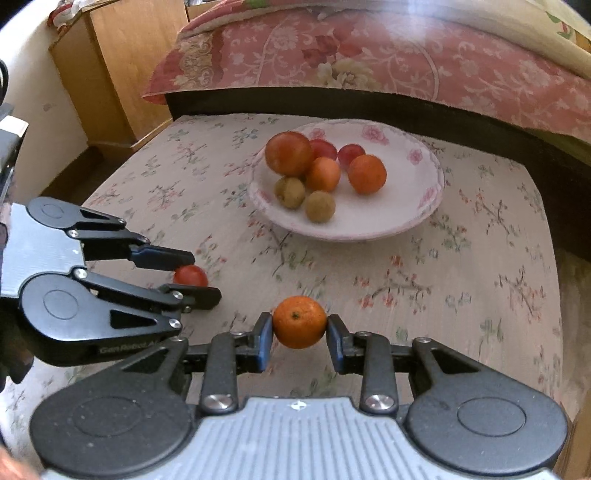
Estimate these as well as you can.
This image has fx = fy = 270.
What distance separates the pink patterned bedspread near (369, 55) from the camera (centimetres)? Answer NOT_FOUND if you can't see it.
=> ~26.5 centimetres
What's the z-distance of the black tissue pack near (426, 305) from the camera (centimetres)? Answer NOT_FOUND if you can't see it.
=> NOT_FOUND
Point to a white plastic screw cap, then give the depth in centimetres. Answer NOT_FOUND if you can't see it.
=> NOT_FOUND
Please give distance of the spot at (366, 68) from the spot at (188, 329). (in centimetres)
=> ~34.6 centimetres
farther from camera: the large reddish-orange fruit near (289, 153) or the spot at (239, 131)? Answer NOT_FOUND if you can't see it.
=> The spot at (239, 131)
